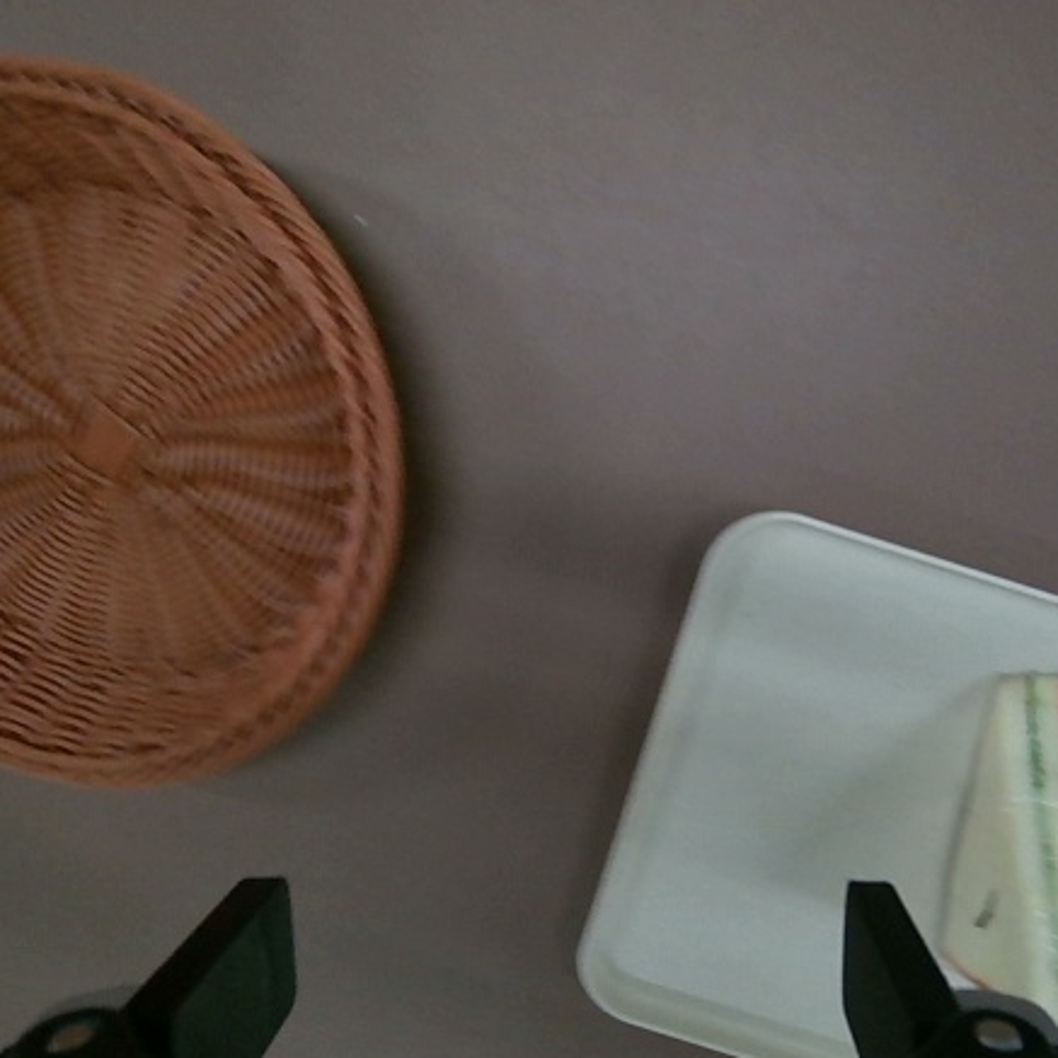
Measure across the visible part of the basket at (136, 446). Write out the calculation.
Actual span ~ 28.1 cm
Edges: (133, 81), (133, 783)
Span in pixels = 783 - 81 = 702 px
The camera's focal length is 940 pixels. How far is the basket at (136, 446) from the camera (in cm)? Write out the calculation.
Distance from the camera = focal length * actual span / span in pixels = 940 * 28.1 / 702 = 37.6 cm
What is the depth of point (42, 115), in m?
0.357
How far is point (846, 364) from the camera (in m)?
0.396
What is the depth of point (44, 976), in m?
0.501
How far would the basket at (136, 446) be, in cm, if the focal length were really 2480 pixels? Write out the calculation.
Distance from the camera = focal length * actual span / span in pixels = 2480 * 28.1 / 702 = 99.3 cm
